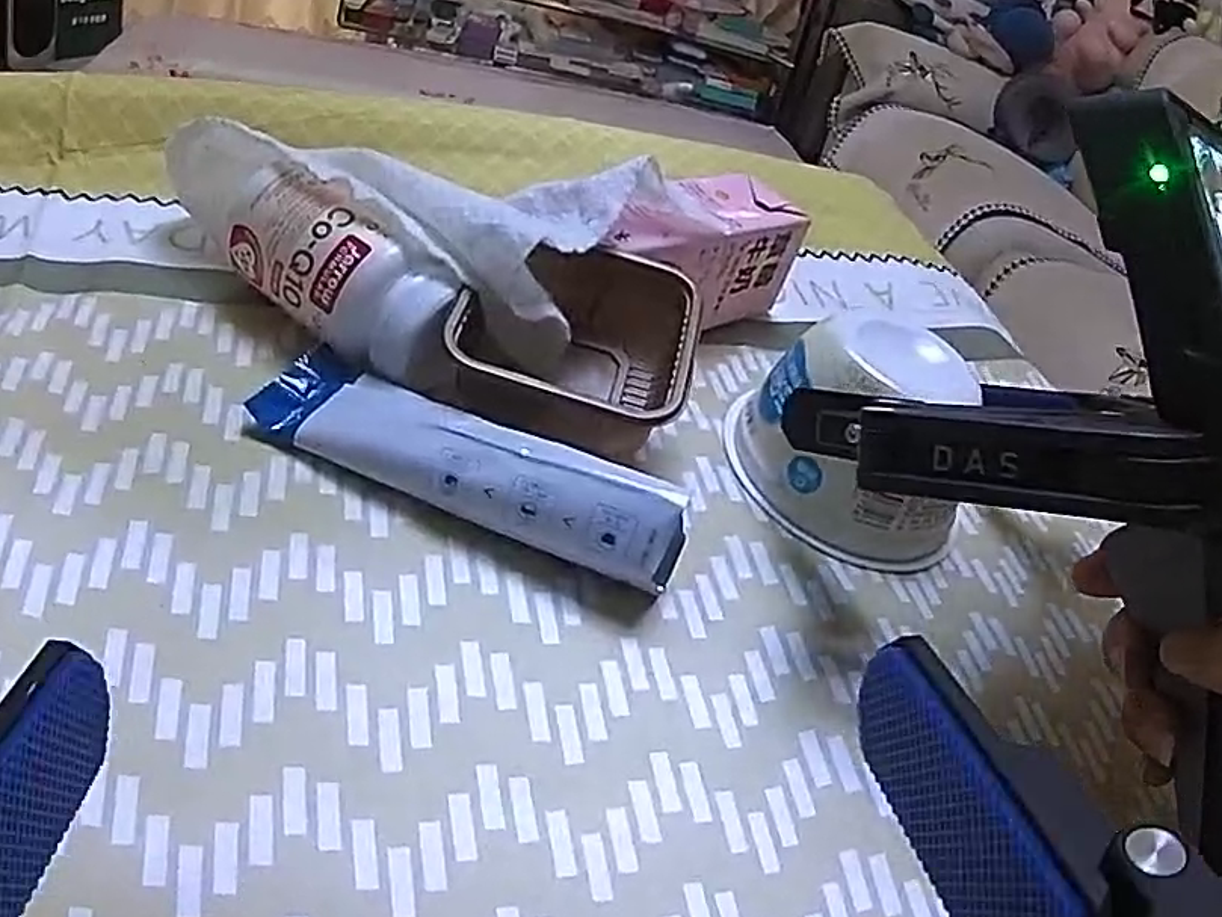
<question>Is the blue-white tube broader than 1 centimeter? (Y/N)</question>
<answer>Y</answer>
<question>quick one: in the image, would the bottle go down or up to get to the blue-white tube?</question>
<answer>Down</answer>
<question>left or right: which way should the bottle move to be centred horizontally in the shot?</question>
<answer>Right</answer>
